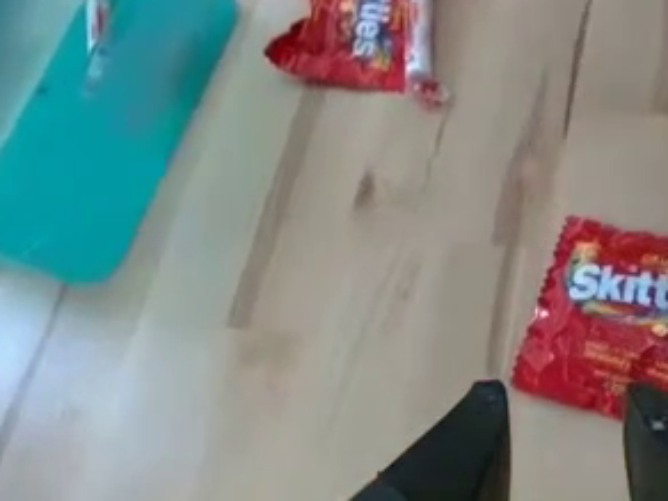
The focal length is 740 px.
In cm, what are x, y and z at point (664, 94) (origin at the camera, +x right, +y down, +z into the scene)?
(13.4, -6.4, 28.5)

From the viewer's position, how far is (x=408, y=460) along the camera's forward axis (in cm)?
7.8

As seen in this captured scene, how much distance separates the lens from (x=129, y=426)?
33.0 centimetres

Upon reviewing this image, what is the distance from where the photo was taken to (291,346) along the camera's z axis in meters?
0.31

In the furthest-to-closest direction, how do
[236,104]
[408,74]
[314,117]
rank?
[236,104]
[314,117]
[408,74]

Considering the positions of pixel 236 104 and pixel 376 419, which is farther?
pixel 236 104

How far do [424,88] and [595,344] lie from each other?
0.14 metres

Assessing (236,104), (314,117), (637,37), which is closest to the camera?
(637,37)

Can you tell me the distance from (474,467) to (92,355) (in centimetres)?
30.5

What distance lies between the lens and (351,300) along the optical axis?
0.31 m

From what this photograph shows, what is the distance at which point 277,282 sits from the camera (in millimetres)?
328

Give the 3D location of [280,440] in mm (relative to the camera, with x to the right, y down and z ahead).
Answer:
(-20, 74, 296)

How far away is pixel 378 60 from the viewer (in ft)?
1.15

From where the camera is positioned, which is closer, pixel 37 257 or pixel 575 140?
pixel 575 140

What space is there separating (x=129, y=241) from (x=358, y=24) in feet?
0.48

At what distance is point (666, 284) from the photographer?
247mm

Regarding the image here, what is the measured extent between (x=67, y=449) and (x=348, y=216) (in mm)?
153

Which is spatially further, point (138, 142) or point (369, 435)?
point (138, 142)

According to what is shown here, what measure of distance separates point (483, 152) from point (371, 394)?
0.11 metres

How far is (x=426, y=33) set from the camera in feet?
1.11

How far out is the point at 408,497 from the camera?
6.9 cm

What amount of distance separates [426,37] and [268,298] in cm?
13.6

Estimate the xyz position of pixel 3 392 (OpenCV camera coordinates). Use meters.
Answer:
(-0.143, 0.064, 0.367)
